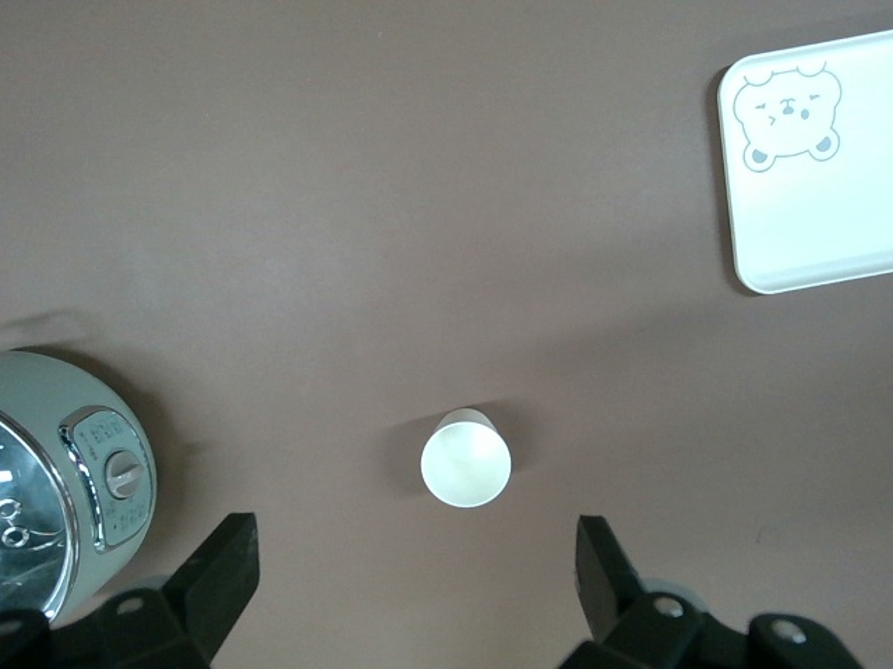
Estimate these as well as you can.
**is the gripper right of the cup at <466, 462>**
no

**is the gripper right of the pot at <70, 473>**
yes

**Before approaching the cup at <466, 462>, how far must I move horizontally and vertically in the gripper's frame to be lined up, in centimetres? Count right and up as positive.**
(2, -7)

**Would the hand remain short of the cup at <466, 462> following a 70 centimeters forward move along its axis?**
no

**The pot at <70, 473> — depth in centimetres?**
41

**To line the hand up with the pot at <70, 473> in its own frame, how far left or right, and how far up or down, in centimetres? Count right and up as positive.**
(-28, -6)

